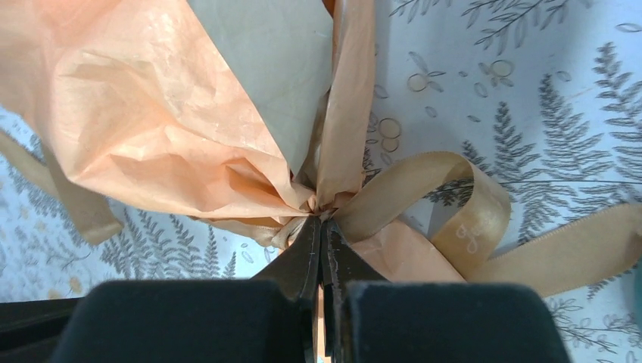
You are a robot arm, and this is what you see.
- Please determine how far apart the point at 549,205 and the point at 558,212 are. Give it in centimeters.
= 0.5
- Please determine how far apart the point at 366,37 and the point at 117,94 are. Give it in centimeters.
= 11.0
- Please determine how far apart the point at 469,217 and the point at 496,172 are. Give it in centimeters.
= 2.3
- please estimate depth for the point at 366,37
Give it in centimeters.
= 13.9
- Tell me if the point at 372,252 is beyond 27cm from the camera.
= nope
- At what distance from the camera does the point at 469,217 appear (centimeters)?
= 14.6
